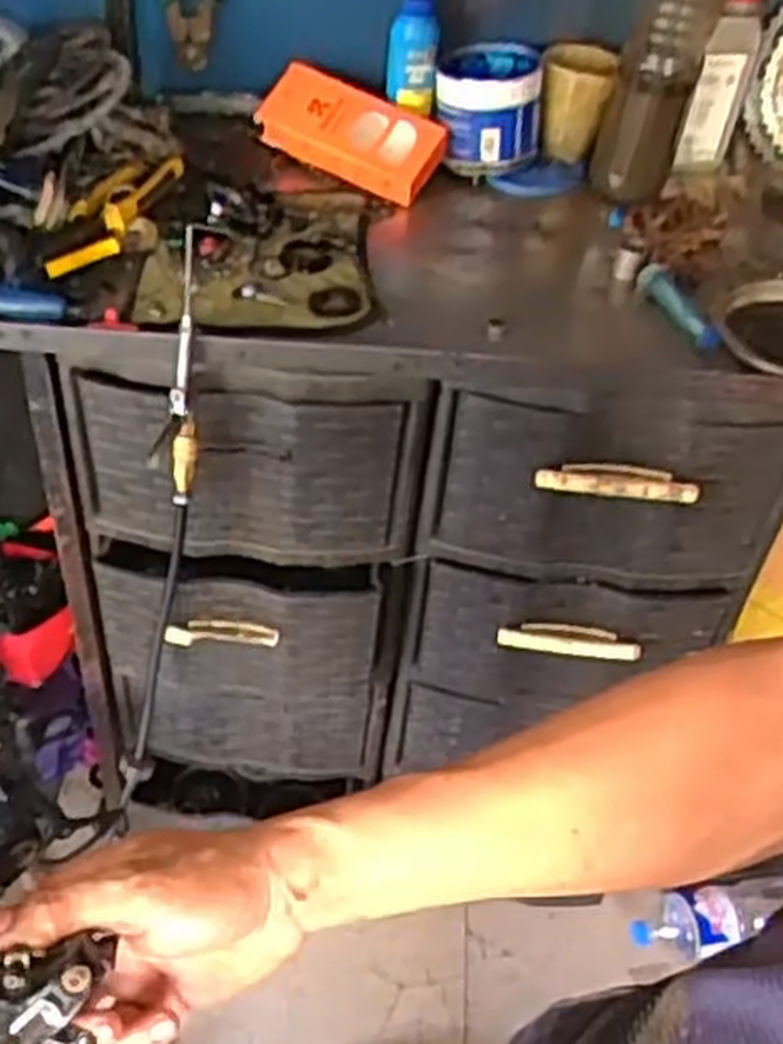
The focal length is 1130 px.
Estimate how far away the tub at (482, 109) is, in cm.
112.8
